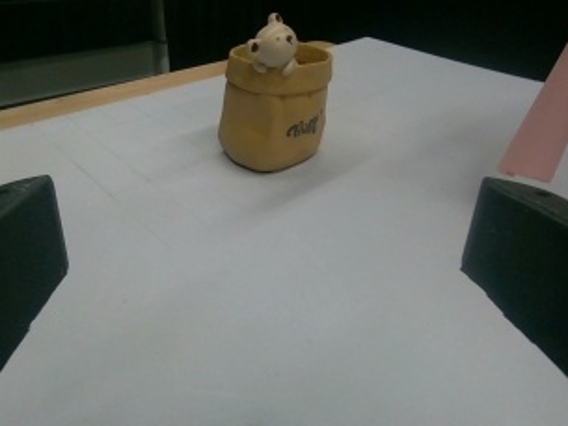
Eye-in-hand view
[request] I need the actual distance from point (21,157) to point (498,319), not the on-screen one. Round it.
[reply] 13 inches
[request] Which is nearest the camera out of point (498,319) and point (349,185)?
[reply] point (498,319)
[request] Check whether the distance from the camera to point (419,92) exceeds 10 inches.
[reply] yes
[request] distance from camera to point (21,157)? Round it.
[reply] 12 inches
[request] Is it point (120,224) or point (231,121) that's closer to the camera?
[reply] point (120,224)
